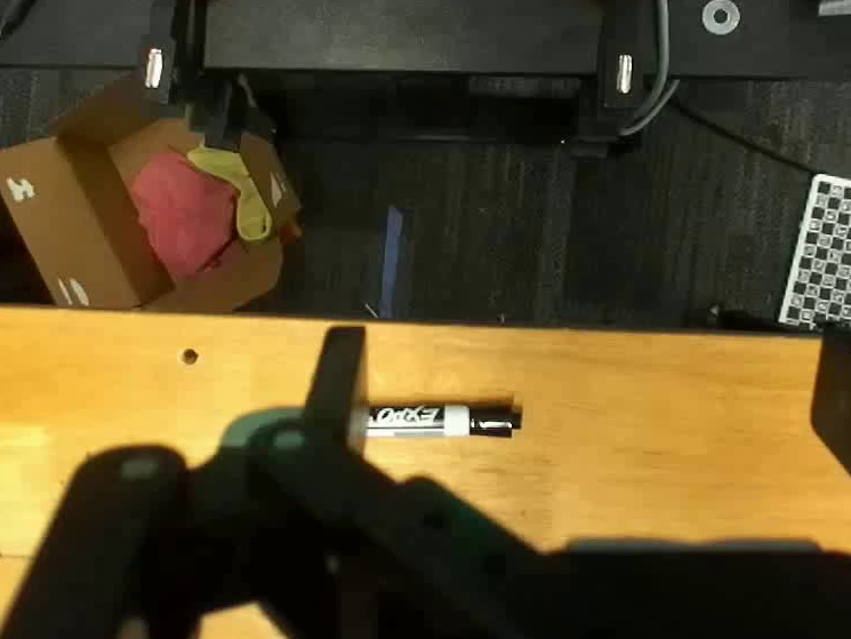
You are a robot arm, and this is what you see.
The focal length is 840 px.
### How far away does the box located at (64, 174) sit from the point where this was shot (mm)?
1095

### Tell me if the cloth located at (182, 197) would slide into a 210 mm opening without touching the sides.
Yes

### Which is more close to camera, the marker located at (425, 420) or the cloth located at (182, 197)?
marker

